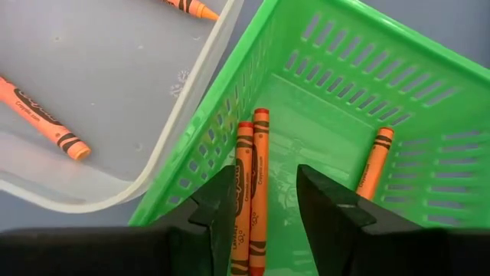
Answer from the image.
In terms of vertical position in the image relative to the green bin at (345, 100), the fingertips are further down.
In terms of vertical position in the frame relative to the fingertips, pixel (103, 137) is further up.
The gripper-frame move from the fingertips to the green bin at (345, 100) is 5 centimeters right, 3 centimeters up and 5 centimeters forward.
